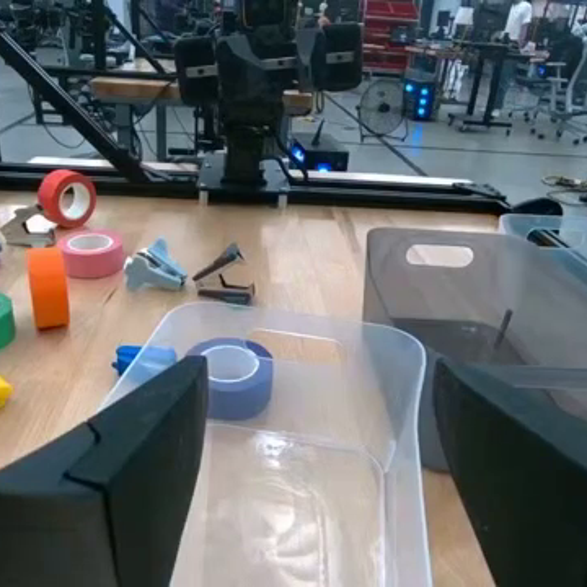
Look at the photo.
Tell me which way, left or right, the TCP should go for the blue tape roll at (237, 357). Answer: Left.
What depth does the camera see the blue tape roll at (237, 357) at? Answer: About 35 centimetres.
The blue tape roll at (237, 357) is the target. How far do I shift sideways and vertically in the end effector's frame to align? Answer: 4 centimetres to the left, 11 centimetres down.
